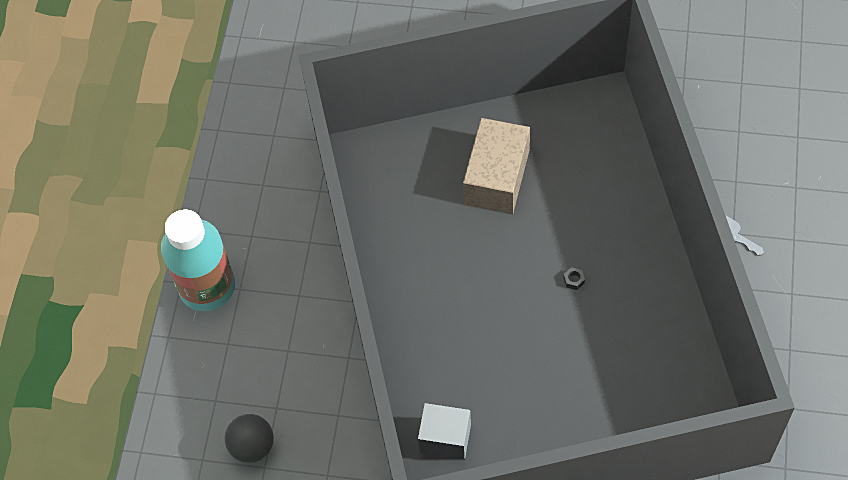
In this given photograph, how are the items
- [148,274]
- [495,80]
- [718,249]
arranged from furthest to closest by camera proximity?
[148,274], [495,80], [718,249]

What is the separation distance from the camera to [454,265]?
4.349ft

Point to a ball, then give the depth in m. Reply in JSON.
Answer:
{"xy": [249, 438], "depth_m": 1.223}

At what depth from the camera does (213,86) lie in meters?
1.428

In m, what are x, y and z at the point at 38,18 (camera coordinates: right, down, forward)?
(-0.631, -0.362, 2.504)

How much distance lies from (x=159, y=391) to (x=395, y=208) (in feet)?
0.853

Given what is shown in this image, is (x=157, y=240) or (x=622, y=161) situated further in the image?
(x=157, y=240)

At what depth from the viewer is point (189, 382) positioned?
1.290 meters

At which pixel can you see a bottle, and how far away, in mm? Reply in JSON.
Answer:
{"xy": [197, 261], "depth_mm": 1249}

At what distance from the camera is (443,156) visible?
137.7 cm

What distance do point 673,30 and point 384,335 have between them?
1.337ft

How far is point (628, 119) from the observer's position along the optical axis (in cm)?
138.6

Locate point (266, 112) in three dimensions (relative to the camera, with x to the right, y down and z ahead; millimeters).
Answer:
(-145, -118, 1411)

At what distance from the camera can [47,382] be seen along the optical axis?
2203 mm

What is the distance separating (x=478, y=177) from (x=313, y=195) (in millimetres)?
155

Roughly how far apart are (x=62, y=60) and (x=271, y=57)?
1.120m

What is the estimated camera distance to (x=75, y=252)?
2.299 meters

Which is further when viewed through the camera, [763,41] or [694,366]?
[763,41]

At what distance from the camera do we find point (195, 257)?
49.06 inches
